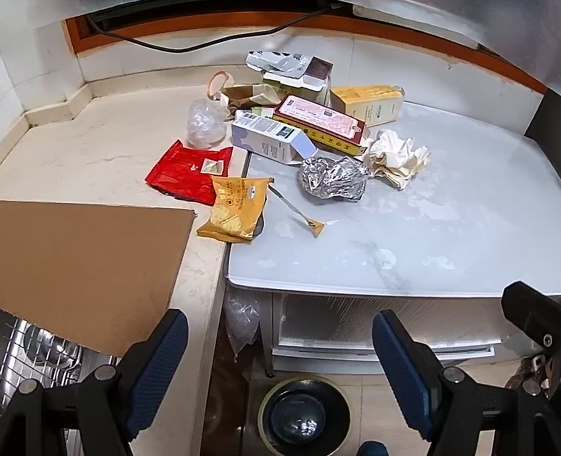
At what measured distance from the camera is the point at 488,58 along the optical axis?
0.383 metres

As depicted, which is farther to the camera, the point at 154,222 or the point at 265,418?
the point at 265,418

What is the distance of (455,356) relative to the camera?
1.690ft

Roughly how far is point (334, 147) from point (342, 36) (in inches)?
8.84

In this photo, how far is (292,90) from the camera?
1.284 feet

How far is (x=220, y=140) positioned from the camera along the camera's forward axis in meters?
0.400

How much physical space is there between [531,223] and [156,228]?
515 mm

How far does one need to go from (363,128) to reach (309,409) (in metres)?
0.780

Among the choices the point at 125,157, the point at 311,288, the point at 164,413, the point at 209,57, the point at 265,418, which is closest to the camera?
the point at 164,413

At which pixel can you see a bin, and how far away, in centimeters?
(303, 416), 75.6 centimeters

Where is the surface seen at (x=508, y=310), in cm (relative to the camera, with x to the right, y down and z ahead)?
(10.5, 3.7, 10.3)

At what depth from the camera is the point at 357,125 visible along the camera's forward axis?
0.380 meters

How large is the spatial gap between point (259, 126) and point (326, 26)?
0.773 ft

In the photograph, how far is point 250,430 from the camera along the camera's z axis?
768mm

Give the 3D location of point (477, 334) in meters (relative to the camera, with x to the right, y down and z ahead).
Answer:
(0.386, 0.204, 0.459)

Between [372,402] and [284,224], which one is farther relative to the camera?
[372,402]

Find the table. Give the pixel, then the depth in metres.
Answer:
[447,220], 0.328 metres

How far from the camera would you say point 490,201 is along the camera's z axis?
35.4cm

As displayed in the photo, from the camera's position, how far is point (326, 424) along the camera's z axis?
73.0 centimetres
